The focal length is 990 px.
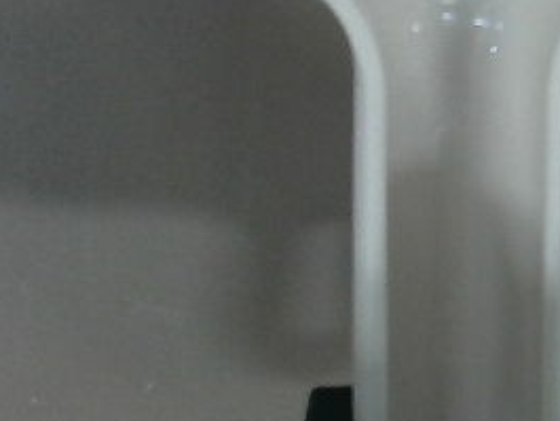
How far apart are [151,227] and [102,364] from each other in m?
0.04

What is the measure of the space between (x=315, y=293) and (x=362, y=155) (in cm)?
8.7

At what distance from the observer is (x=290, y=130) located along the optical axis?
225 millimetres

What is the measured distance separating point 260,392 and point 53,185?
0.07m

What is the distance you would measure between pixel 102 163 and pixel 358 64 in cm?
9.4

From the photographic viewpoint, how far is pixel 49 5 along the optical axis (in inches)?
8.62

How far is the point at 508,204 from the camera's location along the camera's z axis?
151mm

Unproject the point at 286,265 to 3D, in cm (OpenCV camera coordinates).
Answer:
(0.2, 1.3, 23.3)

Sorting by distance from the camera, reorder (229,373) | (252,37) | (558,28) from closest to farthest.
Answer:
(558,28)
(252,37)
(229,373)

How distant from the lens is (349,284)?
9.22 inches

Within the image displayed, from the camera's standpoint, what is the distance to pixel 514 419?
0.15 m

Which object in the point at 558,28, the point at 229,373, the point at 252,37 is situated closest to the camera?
the point at 558,28

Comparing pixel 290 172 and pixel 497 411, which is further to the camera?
pixel 290 172

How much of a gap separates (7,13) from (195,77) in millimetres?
42

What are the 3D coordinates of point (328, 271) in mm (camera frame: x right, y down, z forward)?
(12, 14, 233)

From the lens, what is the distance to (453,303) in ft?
0.51

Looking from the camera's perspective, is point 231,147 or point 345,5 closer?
point 345,5

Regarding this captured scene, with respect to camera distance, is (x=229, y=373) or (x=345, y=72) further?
(x=229, y=373)

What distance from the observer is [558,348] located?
0.14 meters

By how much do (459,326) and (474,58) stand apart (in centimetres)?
4.2

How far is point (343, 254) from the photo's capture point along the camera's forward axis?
23.2 cm

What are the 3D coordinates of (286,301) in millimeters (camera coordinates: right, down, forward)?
(2, 22, 236)

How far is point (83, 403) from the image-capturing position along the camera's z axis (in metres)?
0.24
